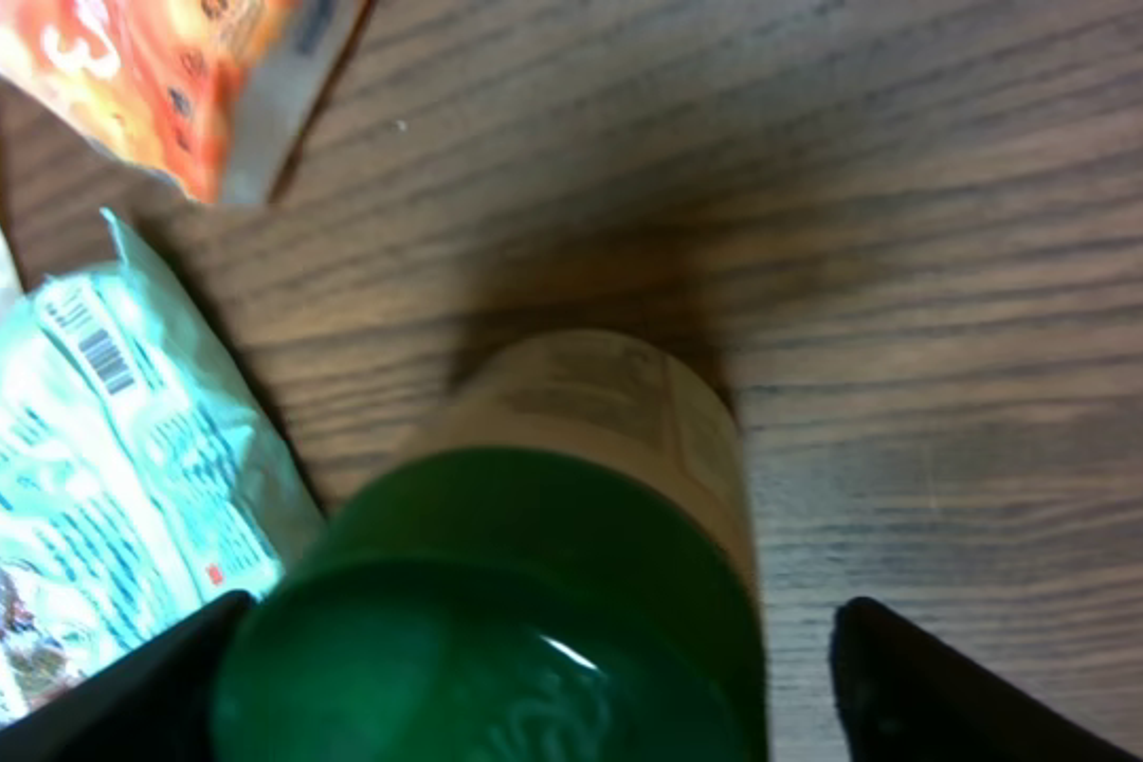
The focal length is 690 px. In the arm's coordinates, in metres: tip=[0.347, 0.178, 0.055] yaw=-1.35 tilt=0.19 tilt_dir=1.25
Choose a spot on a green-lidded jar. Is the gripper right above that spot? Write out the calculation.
Green-lidded jar: pixel (511, 621)
Where the gripper would land: (614, 444)
Error right in the picture ≈ 0.000 m
Error up in the picture ≈ 0.023 m, ignoring height (the point only appears below the landing spot because of the viewpoint)
Picture right, in the arm's axes = (cos(yaw), sin(yaw)) = (cos(-1.35), sin(-1.35)) = (0.219, -0.976)
Picture up, in the arm's axes = (-sin(yaw), cos(yaw)) = (0.976, 0.219)
Move = error right · picture right + error up · picture up = 0.000 · (0.219, -0.976) + 0.023 · (0.976, 0.219) = (0.022, 0.005) m
Goal = tip + move = (0.347, 0.178) + (0.022, 0.005) = (0.369, 0.183) m
Length of the move = √(0.022² + 0.005²) = 0.023 m
Lined up (within 0.02 m)? 0.023 ≥ 0.02, so no
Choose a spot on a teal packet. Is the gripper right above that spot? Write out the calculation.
Teal packet: pixel (92, 445)
Where the gripper would land: (614, 444)
Error right in the picture ≈ -0.117 m
Error up in the picture ≈ -0.001 m
Picture right, in the arm's axes = (cos(yaw), sin(yaw)) = (cos(-1.35), sin(-1.35)) = (0.219, -0.976)
Picture up, in the arm's axes = (-sin(yaw), cos(yaw)) = (0.976, 0.219)
Move = error right · picture right + error up · picture up = -0.117 · (0.219, -0.976) + (-0.001) · (0.976, 0.219) = (-0.027, 0.114) m
Goal = tip + move = (0.347, 0.178) + (-0.027, 0.114) = (0.320, 0.292) m
Length of the move = √((-0.027)² + 0.114²) = 0.117 m
Lined up (within 0.02 m)? 0.117 ≥ 0.02, so no
